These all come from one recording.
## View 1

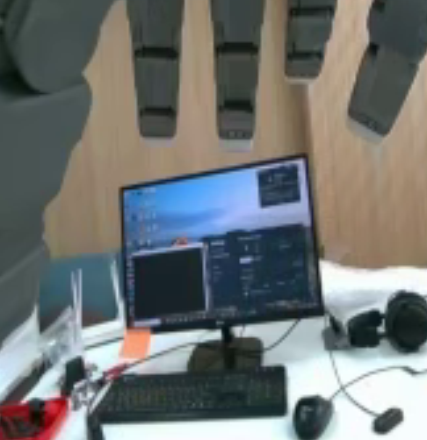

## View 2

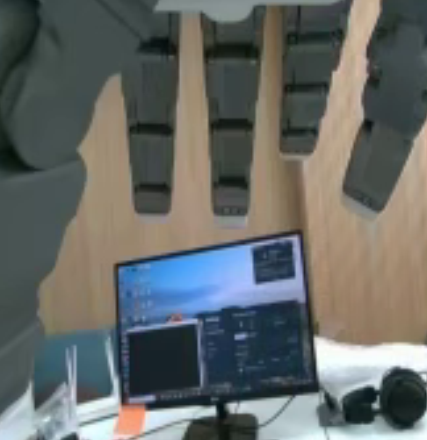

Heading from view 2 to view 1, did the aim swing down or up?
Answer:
down
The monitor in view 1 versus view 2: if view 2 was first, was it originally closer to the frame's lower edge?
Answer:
yes
